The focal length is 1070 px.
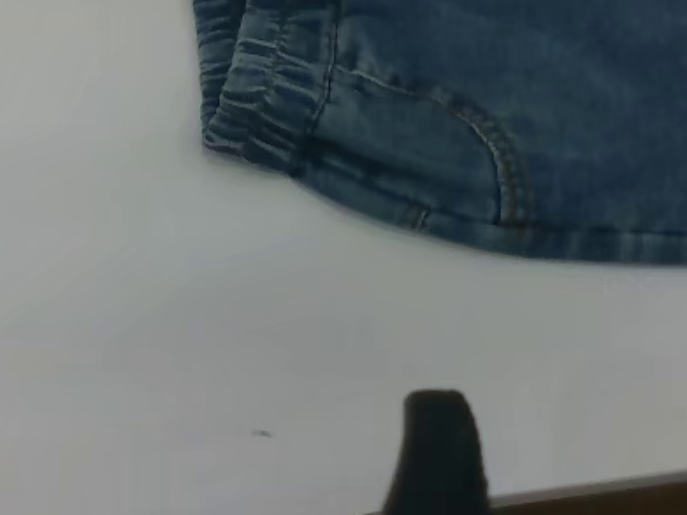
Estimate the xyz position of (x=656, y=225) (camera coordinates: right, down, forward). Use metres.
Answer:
(0.127, -0.013, 0.440)

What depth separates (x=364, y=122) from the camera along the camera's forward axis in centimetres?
45.0

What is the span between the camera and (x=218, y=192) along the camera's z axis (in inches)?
18.65

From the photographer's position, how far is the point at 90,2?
50.6 centimetres

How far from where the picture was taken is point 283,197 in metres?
0.47

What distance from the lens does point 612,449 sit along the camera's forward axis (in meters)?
0.41

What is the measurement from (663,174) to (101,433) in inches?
9.77

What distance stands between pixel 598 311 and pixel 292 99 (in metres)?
0.15

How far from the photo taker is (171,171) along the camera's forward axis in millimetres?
479

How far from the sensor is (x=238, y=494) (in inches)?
16.05

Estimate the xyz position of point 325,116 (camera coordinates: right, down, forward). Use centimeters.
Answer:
(-0.7, -5.9, 45.1)

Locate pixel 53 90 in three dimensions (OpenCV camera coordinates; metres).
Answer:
(-0.133, -0.077, 0.493)

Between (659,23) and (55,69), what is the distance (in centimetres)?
27.0

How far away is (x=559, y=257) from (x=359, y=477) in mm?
122

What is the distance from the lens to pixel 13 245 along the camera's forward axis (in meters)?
0.46

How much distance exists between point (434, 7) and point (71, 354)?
211mm

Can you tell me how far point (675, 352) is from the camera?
430mm

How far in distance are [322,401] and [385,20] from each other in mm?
164
